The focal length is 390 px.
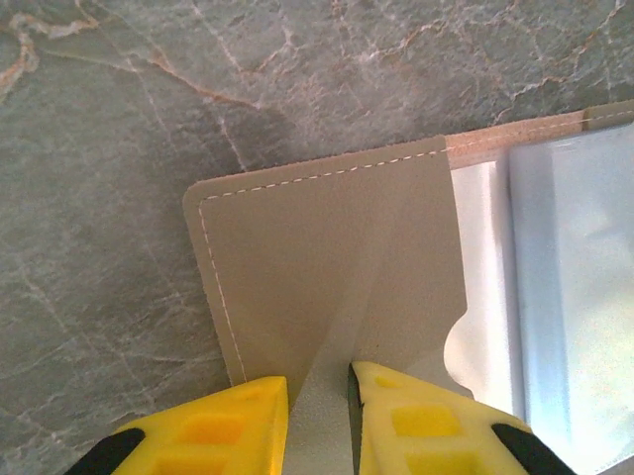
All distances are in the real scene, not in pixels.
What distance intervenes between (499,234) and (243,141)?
69 millimetres

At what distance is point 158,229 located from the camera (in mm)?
84

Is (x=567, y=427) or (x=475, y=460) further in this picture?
(x=567, y=427)

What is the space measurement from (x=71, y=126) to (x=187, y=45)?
0.03 meters

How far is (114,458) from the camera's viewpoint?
57mm

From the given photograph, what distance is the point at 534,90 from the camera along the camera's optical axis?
98mm

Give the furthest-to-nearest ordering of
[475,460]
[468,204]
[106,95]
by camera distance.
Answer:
[468,204] → [106,95] → [475,460]

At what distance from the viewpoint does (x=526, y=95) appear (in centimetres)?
9.8

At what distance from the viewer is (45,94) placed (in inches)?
2.93

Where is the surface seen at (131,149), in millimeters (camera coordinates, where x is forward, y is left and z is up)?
(80, 37, 18)

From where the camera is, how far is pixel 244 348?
3.52 inches

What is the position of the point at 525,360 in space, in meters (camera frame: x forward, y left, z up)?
(0.111, -0.061, -0.035)

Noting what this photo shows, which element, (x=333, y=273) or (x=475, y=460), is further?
(x=333, y=273)

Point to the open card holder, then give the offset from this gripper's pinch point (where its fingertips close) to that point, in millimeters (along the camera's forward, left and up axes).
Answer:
(327, 268), offset (-4, -2, 28)

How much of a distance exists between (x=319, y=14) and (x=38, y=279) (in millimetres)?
81

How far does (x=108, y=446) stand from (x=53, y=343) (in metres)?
0.04

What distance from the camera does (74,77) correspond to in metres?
0.07

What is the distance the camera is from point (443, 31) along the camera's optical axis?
0.294 feet
